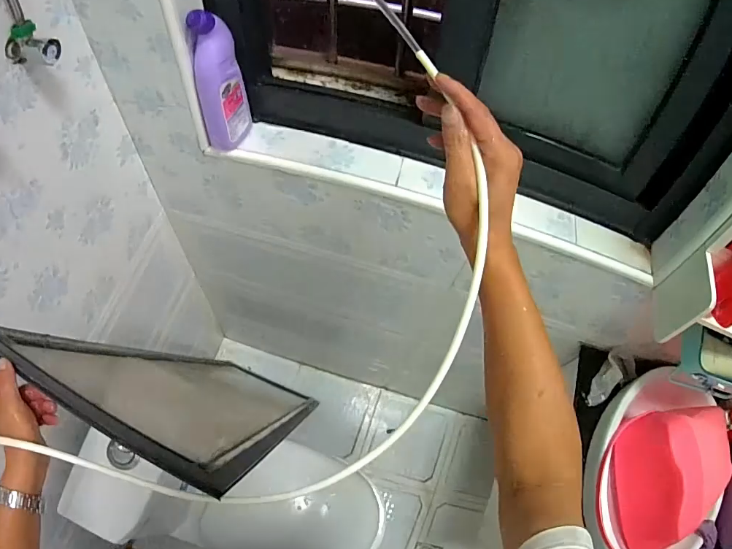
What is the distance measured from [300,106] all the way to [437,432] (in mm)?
1171

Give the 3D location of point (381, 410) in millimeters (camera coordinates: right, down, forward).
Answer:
(69, 476, 1545)

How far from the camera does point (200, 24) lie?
18.50 inches

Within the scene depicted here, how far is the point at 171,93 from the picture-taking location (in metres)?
0.57

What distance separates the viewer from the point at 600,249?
26.31 inches

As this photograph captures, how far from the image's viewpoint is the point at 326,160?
0.67 meters

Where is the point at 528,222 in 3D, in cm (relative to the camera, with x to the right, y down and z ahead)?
(26.3, -7.9, 68.2)

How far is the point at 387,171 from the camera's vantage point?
0.68 m

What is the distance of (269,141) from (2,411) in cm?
54.0

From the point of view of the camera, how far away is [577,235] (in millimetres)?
671

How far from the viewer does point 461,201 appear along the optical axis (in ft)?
1.20

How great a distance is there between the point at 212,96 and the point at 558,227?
1.845 ft

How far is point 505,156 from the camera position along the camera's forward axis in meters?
0.34

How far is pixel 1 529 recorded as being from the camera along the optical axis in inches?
10.80

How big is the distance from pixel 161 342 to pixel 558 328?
3.062ft

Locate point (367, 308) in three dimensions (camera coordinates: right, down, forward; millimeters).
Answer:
(5, 79, 1041)
